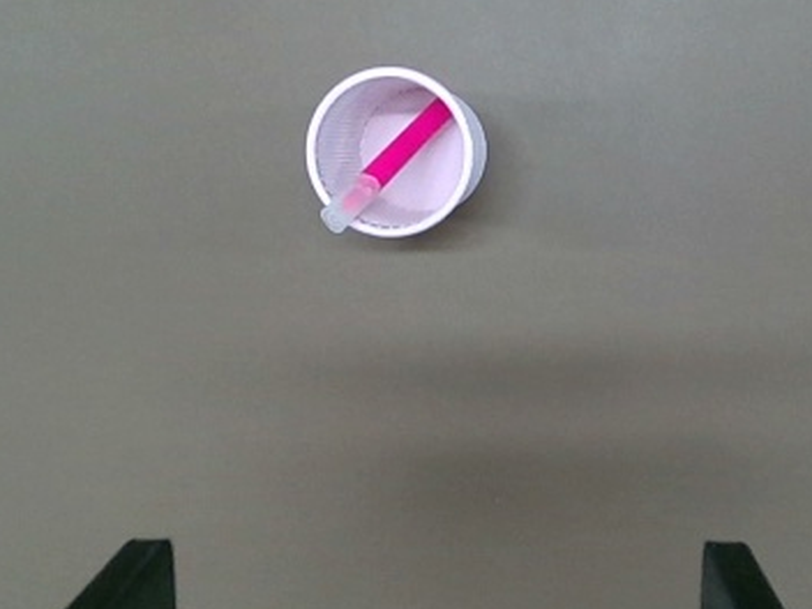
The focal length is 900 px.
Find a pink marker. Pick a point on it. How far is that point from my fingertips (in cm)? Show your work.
Where the fingertips would meet: pixel (442, 562), depth ≈ 16.4 cm
Pink marker: pixel (349, 204), depth ≈ 48.7 cm
Forward = object depth - fingertip depth = 48.7 - 16.4 = 32.3 cm
Right of the fingertips ≈ -7.1 cm
Down from the fingertips ≈ -7.3 cm
Straight-line distance = √(forward² + right² + down²) = √(32.3² + (-7.1)² + (-7.3)²) = 33.9 cm
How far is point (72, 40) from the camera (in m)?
0.57
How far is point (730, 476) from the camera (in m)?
0.57
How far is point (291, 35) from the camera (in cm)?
55.7
